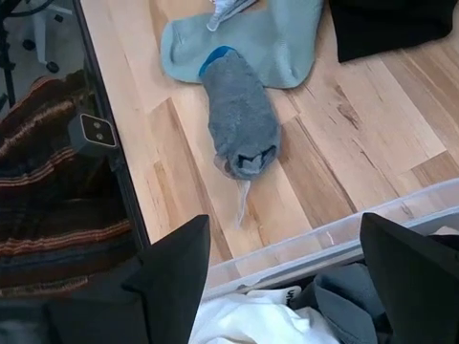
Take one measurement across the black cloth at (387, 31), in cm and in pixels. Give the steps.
Real span ≈ 9.7 cm
Opposite edges: (336, 31), (450, 31)
Span in pixels = 450 - 336 = 114 px
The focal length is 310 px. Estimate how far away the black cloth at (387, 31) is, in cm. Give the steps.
Depth = focal length × real span / span in pixels = 310 × 9.7 / 114 = 26.4 cm
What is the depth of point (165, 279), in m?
0.066
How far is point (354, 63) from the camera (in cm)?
29.6
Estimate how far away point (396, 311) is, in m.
0.084
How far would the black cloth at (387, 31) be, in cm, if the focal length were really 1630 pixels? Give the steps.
Depth = focal length × real span / span in pixels = 1630 × 9.7 / 114 = 138.7 cm
